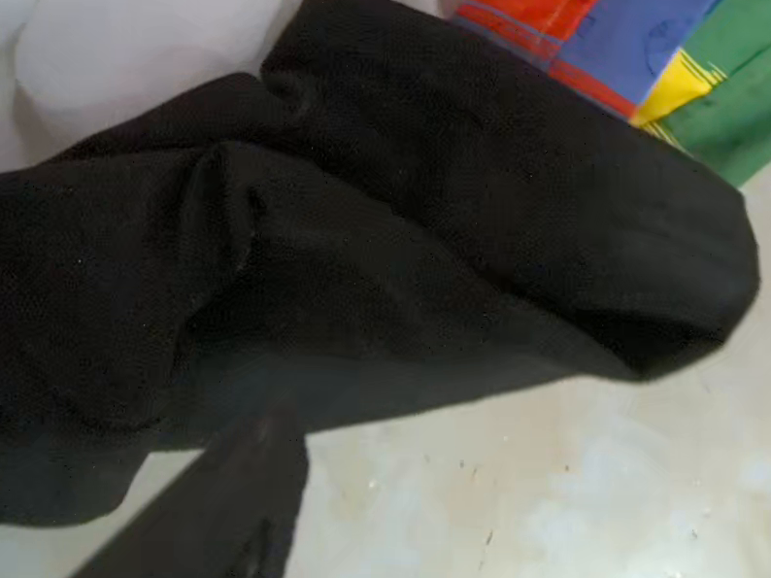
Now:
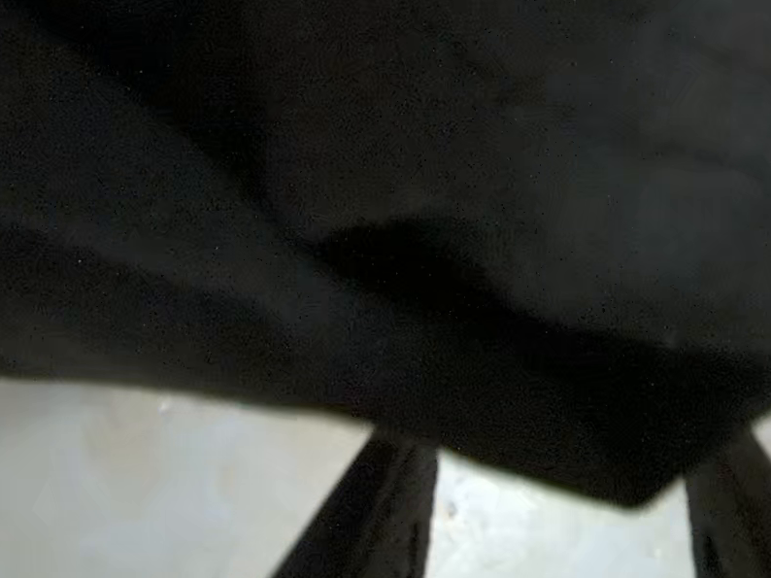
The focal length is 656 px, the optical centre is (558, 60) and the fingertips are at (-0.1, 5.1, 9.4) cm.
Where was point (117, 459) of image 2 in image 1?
[347, 520]
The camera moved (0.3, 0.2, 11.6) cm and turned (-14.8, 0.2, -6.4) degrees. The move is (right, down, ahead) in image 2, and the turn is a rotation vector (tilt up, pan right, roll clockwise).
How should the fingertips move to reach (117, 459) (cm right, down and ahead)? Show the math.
In image 1: (347, 520)
Lens distortion: small
Without the rotation = (347, 520) rotated by (14.8, -0.2, 6.4) degrees = (336, 281)
Parallax in x = 336 - 117 = 219 px
Pixels from centre = 336 - 558 = -222 px
Depth = (focal length × move right - pixels from centre × move ahead) / parallax = (656 × 0.3 - (-222) × 11.6) / 219 = (196.8 - (-2575.2)) / 219 = 2772 / 219 = 12.7 cm
Right of the camera ≈ -8.6 cm
Down from the camera ≈ 7.3 cm
From the fingertips = (right, down, depth) - fingertips = (-8.6, 7.3, 12.7) - (-0.1, 5.1, 9.4) = (-8.5, 2.2, 3.3) cm
If I closed now, would that point be between the fingertips? no
